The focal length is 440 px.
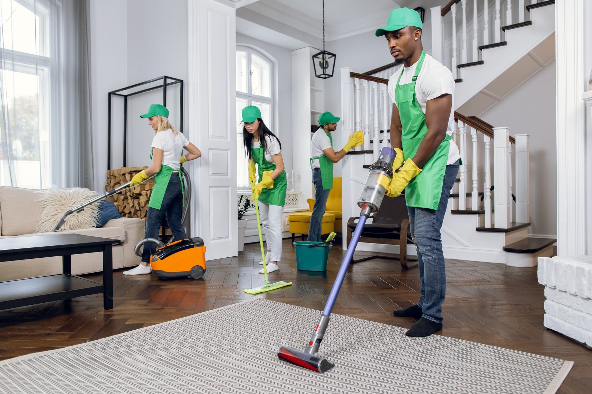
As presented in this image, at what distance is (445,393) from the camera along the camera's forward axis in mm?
1404

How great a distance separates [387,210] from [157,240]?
2296 mm

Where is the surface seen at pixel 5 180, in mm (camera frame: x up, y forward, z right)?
(158, 4119, -2747)

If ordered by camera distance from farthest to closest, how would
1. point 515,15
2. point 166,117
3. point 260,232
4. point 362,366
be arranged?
point 515,15
point 166,117
point 260,232
point 362,366

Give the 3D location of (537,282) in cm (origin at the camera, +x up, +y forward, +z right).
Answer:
(-62, 314, 174)

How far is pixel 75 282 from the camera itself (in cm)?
257

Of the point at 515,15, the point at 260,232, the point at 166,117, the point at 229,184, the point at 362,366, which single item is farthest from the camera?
the point at 515,15

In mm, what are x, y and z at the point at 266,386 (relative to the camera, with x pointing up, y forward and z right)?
(-637, 1467, -100)

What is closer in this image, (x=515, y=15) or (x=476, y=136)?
(x=476, y=136)

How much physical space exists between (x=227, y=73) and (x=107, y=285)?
2698 mm

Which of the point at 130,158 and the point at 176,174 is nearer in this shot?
the point at 176,174

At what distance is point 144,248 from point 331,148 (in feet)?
6.30

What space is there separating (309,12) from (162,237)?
435 centimetres

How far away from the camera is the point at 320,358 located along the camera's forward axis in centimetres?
157

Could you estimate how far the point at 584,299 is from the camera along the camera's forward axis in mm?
1856

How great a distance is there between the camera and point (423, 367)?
1.62 metres

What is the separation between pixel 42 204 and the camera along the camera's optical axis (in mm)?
3757

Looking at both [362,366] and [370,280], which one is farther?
[370,280]

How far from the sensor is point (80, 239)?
104 inches

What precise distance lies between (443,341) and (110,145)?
4.31m

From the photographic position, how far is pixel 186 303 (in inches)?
104

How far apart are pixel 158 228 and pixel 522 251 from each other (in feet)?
10.1

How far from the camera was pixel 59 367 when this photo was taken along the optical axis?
166 cm
